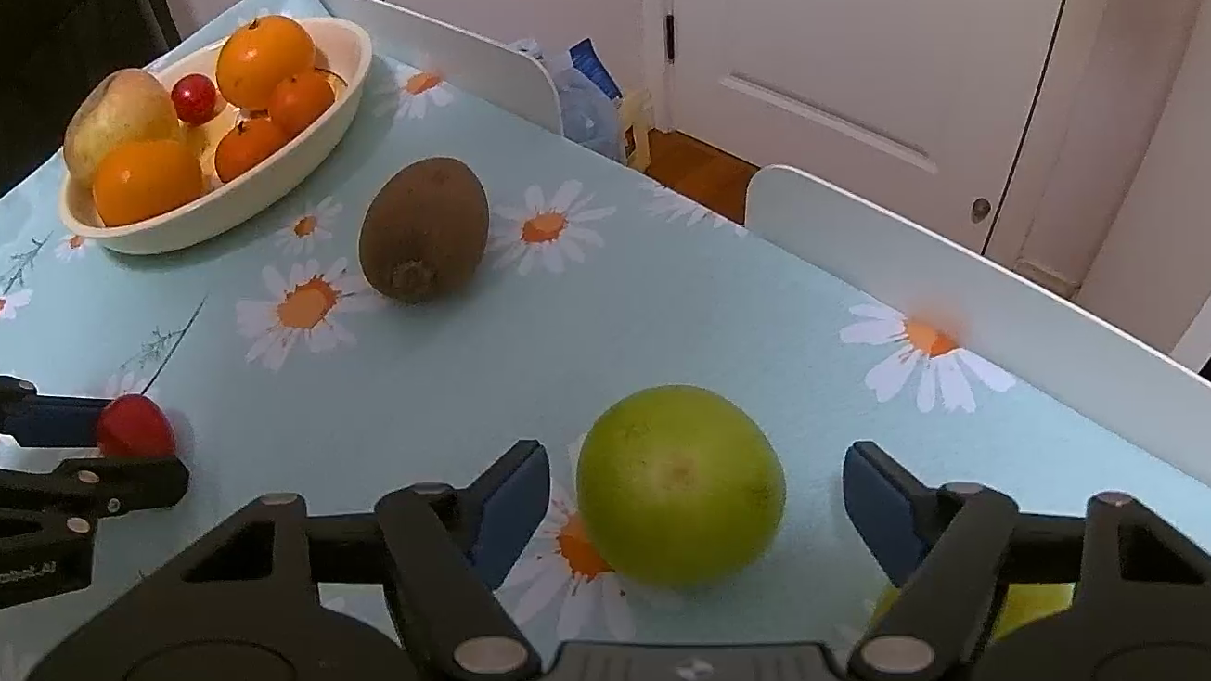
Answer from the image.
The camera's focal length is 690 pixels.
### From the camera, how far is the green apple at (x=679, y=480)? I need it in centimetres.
15.0 cm

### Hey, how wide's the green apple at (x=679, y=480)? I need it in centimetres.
4.8 cm

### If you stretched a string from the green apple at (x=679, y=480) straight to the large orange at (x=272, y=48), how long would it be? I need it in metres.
0.328 m

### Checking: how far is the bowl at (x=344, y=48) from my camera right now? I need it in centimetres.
34.3 cm

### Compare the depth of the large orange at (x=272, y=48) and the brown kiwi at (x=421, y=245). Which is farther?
the large orange

